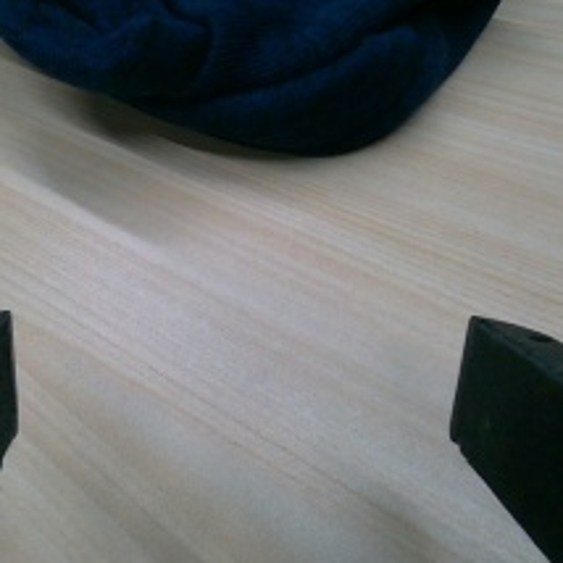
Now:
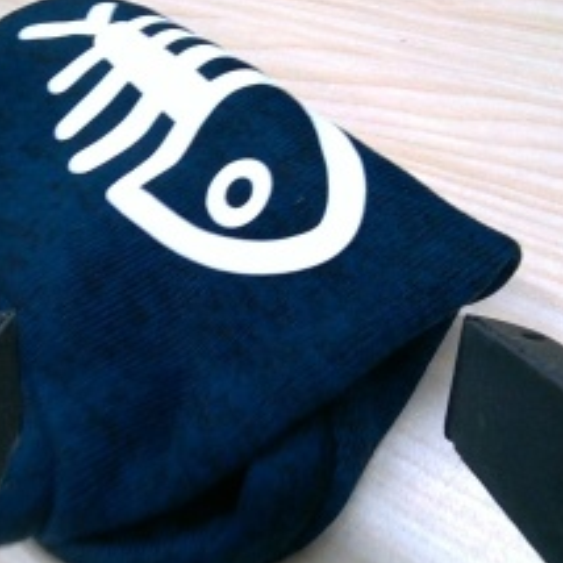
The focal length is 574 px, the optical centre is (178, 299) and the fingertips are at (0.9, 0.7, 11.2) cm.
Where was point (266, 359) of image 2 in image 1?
out of view
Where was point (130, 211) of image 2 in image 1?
out of view
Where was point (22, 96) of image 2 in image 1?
out of view
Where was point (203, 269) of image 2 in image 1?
out of view
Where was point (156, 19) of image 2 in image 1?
out of view
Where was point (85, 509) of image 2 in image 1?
[233, 65]
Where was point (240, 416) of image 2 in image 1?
[355, 4]
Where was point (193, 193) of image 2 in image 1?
out of view
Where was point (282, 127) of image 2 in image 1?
out of view
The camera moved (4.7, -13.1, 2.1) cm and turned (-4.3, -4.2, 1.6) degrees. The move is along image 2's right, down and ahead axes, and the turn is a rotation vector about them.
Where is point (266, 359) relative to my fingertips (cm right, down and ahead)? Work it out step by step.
In image 1: out of view, so can't triangulate
Depth by eye ≈ 14.3 cm
Right of the camera = (x - centre x) * depth / focal length = (266 - 178) * 14.3 / 574 = 2.2 cm
Down from the camera = (y - centre y) * depth / focal length = (359 - 299) * 14.3 / 574 = 1.5 cm
Offset = (right, down, depth) - fingertips = (2.2, 1.5, 14.3) - (0.9, 0.7, 11.2) = (1.3, 0.8, 3.1) cm
Would closing now pinch that exact spot? no
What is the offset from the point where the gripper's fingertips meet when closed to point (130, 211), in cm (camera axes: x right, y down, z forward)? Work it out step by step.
In image 1: out of view, so can't triangulate
Depth by eye ≈ 17.1 cm
Right of the camera = (x - centre x) * depth / focal length = (130 - 178) * 17.1 / 574 = -1.4 cm
Down from the camera = (y - centre y) * depth / focal length = (211 - 299) * 17.1 / 574 = -2.6 cm
Offset = (right, down, depth) - fingertips = (-1.4, -2.6, 17.1) - (0.9, 0.7, 11.2) = (-2.3, -3.3, 5.9) cm
Would closing now pinch that exact spot? no
